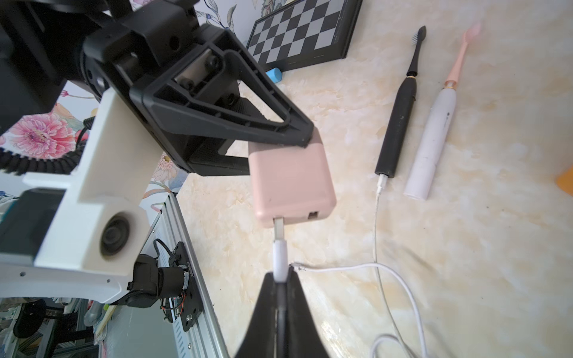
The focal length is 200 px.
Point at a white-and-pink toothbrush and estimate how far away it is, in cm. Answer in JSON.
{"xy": [416, 190], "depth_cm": 23.5}
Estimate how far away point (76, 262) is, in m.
0.073
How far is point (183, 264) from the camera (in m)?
0.517
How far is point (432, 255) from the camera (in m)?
0.224
